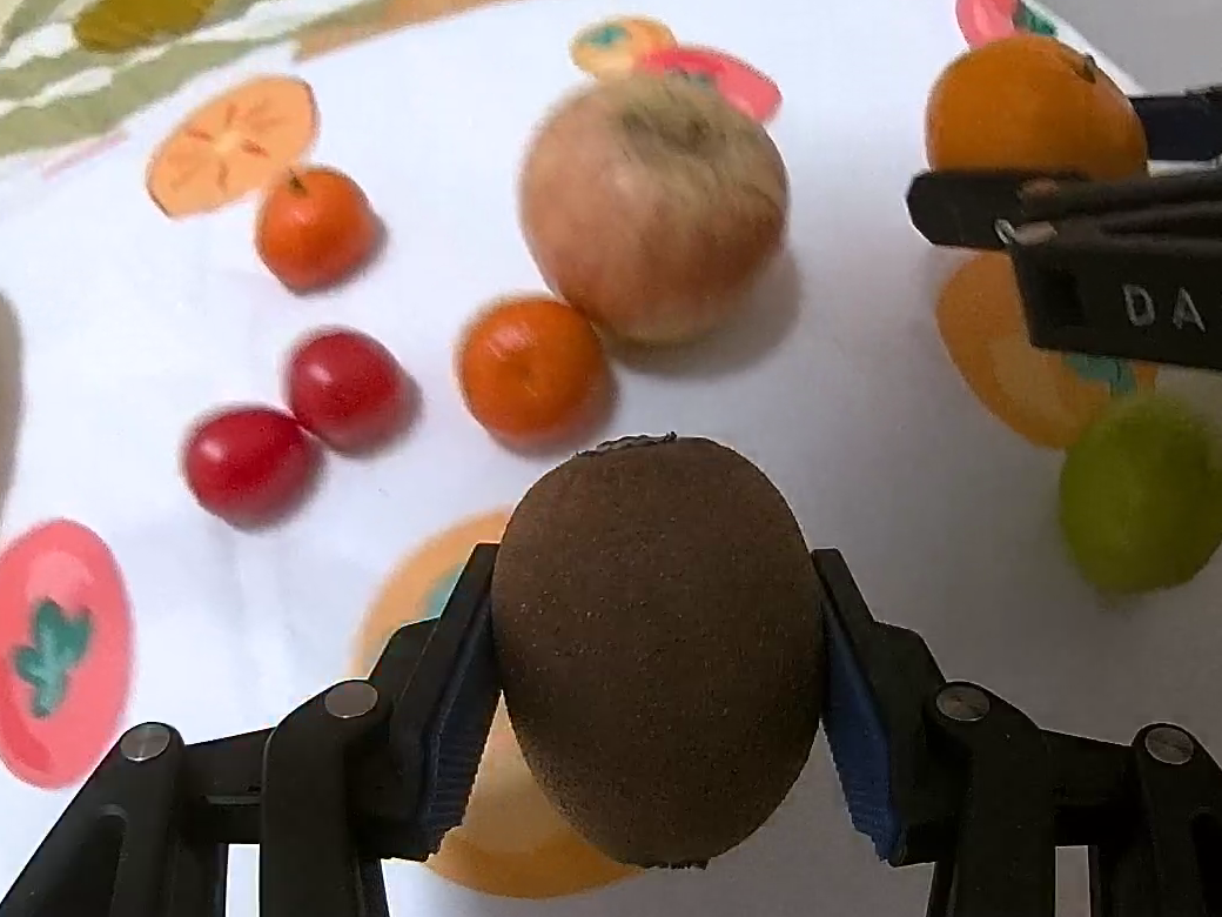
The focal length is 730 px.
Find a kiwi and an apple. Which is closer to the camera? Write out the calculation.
Kiwi: pixel (659, 655), depth ≈ 8.4 cm
Apple: pixel (656, 211), depth ≈ 15.6 cm
Comparison: 8.4 < 15.6
Closer to the camera: kiwi
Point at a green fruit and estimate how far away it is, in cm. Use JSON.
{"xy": [1147, 496], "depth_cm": 14.2}
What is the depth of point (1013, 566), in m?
0.174
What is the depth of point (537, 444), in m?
0.189
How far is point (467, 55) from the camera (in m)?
0.276
